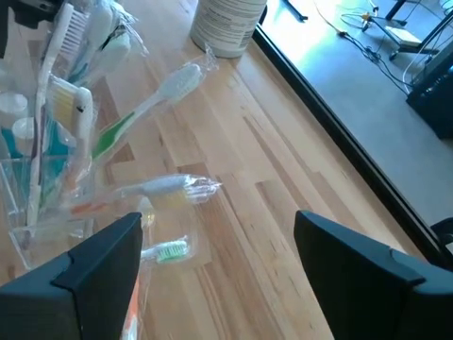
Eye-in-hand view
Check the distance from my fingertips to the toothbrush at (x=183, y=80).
129 mm
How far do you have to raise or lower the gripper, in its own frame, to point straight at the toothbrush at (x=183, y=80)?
up 39 mm
